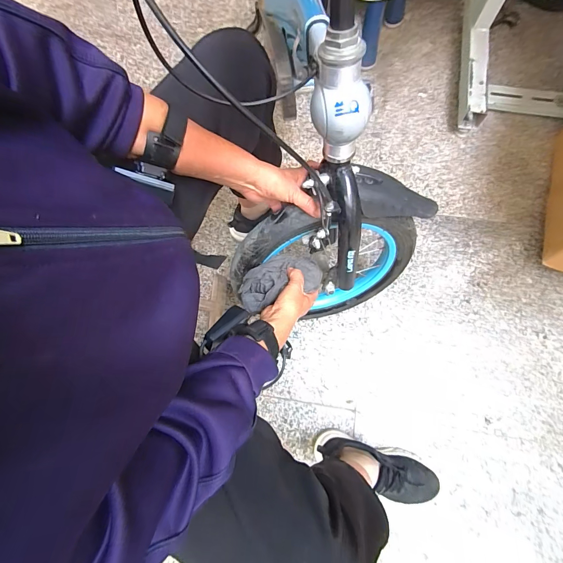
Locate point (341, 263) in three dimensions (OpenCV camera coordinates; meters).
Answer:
(0.095, -0.028, 0.507)

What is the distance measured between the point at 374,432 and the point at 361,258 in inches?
15.30

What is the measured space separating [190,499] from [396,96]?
1.03 metres

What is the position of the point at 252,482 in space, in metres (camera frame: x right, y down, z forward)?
(-0.028, 0.194, 0.310)

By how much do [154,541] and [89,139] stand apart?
33.4 centimetres

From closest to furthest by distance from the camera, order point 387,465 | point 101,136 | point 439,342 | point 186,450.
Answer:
point 186,450, point 101,136, point 387,465, point 439,342

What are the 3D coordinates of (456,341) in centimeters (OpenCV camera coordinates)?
(39.6, 13.6, 72.6)

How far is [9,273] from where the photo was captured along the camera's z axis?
0.14 metres

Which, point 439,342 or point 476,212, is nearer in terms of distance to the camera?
point 439,342

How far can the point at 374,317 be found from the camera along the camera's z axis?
2.446ft

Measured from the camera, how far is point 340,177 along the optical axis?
41.7 centimetres

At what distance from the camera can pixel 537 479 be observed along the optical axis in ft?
2.11

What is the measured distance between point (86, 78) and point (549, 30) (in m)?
1.25

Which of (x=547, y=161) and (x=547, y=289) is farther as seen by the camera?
(x=547, y=161)

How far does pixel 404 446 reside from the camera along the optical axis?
66.3 cm

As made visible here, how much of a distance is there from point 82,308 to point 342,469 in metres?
0.44

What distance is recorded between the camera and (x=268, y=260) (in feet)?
1.71

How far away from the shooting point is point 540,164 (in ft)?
2.70

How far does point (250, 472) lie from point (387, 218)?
38.5 centimetres

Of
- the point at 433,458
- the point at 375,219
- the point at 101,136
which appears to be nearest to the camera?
the point at 101,136

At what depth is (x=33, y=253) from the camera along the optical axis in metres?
0.15

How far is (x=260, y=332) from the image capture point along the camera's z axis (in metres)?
0.41

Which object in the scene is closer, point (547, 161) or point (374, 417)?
point (374, 417)
